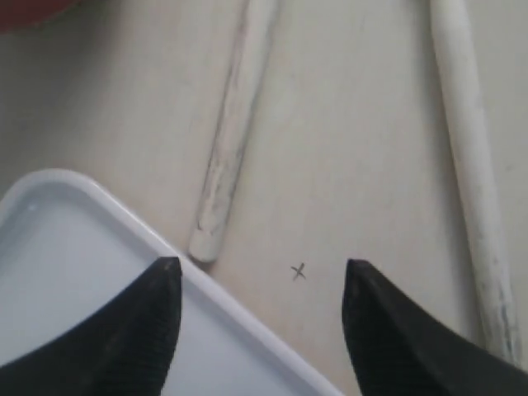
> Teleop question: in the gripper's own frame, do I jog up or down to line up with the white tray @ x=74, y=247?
down
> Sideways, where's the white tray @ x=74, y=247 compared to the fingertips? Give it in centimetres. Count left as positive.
9.7
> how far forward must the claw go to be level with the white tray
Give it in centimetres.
8.1
